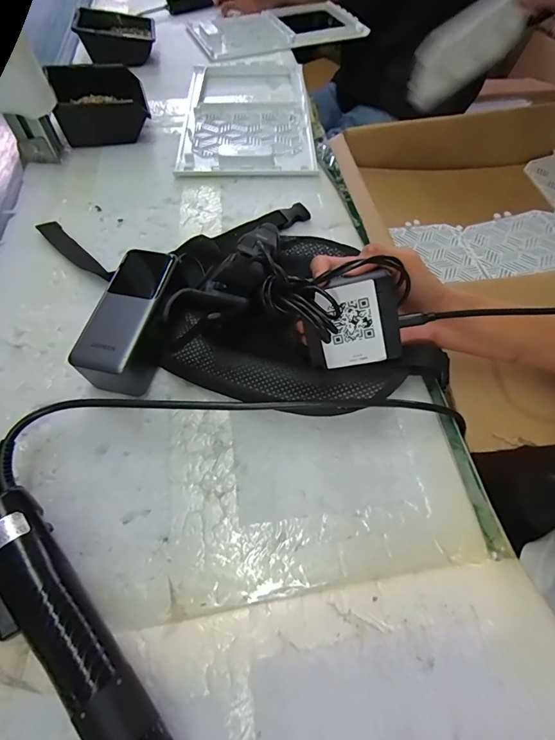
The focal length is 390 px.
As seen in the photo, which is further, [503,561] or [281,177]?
[281,177]

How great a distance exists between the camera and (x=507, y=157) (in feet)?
2.735

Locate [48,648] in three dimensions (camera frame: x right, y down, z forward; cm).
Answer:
(-13.2, 16.0, 22.6)

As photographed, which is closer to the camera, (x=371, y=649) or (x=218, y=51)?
(x=371, y=649)

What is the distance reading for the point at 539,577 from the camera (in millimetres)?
400

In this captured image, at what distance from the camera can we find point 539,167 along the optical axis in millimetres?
806

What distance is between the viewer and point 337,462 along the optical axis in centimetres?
32.4

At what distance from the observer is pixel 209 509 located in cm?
30.6

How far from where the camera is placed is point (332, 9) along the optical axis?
3.154 ft

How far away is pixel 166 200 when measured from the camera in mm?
517

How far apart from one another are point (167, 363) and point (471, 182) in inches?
29.64

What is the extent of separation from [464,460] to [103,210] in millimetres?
506

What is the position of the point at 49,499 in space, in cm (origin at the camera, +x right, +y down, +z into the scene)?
(-17.9, 10.2, 30.9)

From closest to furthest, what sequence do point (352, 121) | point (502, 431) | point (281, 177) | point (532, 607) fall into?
point (532, 607), point (502, 431), point (281, 177), point (352, 121)

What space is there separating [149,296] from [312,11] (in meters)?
1.058

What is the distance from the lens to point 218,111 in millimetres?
646

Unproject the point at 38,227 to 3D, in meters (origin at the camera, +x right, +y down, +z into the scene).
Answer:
(-0.284, -0.169, 0.465)

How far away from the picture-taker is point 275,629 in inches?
10.03

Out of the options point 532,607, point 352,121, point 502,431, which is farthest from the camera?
point 352,121

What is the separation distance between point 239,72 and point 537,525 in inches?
52.94

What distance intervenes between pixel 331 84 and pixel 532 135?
21.50 inches

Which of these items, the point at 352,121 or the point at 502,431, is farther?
the point at 352,121

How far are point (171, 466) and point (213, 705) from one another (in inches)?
6.25
